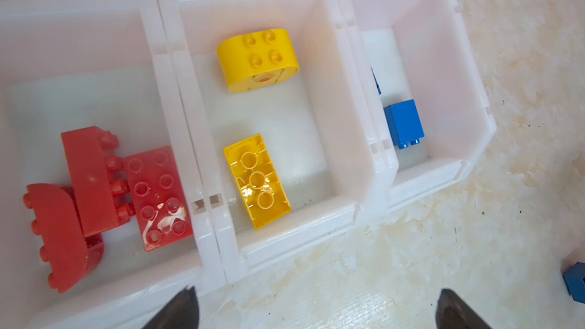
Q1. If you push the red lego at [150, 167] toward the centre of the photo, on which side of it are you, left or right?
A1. left

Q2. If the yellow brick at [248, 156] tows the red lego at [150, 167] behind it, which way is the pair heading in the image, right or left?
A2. right

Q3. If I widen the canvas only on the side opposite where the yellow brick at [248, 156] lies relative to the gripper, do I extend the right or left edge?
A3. right

